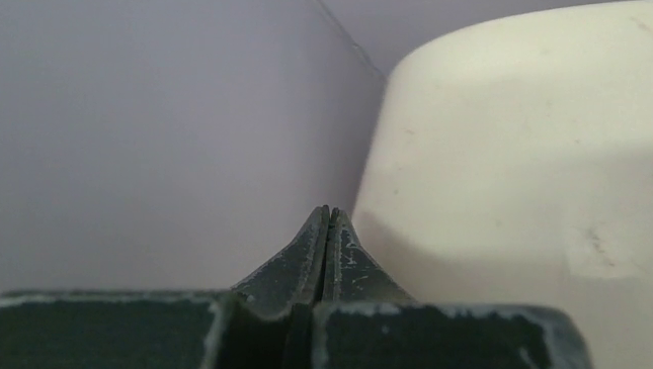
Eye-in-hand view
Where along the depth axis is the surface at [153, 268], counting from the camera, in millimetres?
146 millimetres.

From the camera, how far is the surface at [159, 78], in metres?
0.146 metres.

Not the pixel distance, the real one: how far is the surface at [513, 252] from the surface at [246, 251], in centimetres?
10.7 centimetres.

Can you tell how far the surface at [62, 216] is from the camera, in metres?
0.123 metres.

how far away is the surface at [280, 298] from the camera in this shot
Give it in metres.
0.077 metres.

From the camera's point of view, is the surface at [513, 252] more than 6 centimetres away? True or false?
True.

